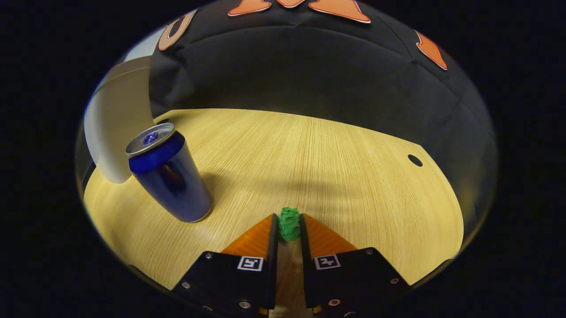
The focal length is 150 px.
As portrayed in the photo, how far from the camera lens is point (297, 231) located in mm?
127

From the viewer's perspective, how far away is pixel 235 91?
0.383m

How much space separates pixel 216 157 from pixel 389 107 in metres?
0.503

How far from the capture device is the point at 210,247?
12.1cm

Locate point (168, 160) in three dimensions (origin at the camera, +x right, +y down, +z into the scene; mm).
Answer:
(-95, -2, 89)

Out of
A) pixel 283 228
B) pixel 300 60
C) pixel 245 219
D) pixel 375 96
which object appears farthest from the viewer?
pixel 375 96

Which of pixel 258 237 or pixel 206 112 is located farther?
pixel 206 112

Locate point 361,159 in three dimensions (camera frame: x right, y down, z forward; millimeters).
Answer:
(167, -8, 271)

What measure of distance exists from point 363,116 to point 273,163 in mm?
351

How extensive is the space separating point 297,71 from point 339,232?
16.16 inches

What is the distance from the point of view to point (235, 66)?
0.991 ft

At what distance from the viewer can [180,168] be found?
4.04 inches

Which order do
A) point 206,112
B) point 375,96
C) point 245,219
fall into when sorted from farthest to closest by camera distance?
point 206,112 > point 375,96 > point 245,219

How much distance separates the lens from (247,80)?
347mm

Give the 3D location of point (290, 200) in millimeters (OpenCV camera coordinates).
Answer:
(9, 58, 185)

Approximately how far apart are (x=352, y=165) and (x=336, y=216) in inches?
5.14

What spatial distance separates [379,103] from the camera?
32.6 cm

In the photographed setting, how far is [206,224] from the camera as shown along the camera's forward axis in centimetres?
14.4

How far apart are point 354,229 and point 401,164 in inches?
10.34

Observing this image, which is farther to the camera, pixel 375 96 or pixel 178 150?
pixel 375 96

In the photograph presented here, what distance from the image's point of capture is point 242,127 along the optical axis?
1.113ft

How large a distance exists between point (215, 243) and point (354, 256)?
0.477 ft
